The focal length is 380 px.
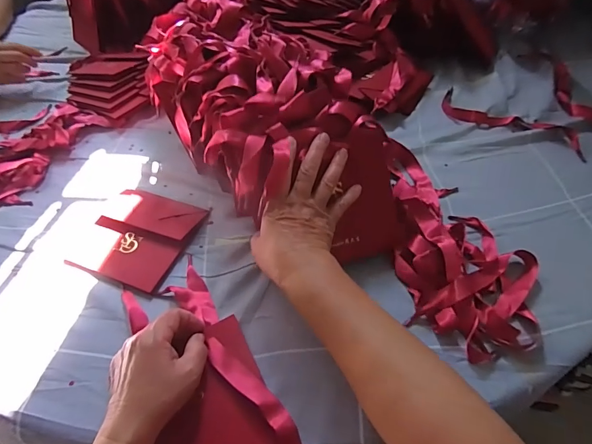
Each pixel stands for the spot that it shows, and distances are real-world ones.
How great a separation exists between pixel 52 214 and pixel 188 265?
0.769 feet

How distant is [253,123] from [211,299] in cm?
20.7

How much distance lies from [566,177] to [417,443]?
0.471 m

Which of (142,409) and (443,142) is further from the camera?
(443,142)

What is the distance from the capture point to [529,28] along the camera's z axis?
2.787 feet

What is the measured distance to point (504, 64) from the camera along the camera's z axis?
753 mm

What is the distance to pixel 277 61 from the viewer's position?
469 millimetres

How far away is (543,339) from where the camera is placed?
1.344ft

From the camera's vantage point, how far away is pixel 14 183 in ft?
1.871

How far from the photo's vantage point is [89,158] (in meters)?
0.607

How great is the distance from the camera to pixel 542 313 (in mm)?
431

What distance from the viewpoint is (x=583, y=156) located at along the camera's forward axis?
0.585 metres

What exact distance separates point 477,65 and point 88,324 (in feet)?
2.566

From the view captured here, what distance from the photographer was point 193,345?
37.1 cm

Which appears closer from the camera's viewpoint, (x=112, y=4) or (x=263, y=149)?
(x=263, y=149)

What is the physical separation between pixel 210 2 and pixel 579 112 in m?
0.616

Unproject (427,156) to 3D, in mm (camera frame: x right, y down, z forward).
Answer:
(200, -100, 593)

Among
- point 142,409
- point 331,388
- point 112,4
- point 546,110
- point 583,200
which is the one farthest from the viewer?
point 112,4

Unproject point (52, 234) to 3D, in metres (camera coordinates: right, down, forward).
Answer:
(-0.332, 0.017, 0.512)

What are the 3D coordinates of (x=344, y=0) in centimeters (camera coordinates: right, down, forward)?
(10.2, -47.4, 82.6)

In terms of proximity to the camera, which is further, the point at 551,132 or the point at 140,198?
the point at 551,132

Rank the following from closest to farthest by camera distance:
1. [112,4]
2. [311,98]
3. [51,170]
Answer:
[311,98], [51,170], [112,4]

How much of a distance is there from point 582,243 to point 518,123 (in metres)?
0.234
